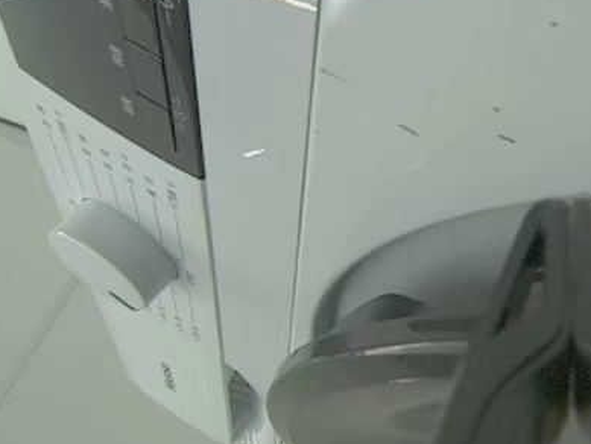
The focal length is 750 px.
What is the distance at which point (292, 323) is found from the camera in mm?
366

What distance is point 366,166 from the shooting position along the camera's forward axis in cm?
25.4

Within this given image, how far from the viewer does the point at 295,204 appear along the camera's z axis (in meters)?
0.29

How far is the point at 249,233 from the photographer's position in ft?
1.06

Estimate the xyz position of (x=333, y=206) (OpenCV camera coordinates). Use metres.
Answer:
(0.013, -0.006, 0.281)

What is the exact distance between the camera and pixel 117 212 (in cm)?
37.3

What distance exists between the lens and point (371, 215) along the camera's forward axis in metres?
0.28

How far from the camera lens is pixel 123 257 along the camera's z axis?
14.79 inches

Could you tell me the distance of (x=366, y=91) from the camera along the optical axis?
227 mm

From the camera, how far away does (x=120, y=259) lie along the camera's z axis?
37.6 cm
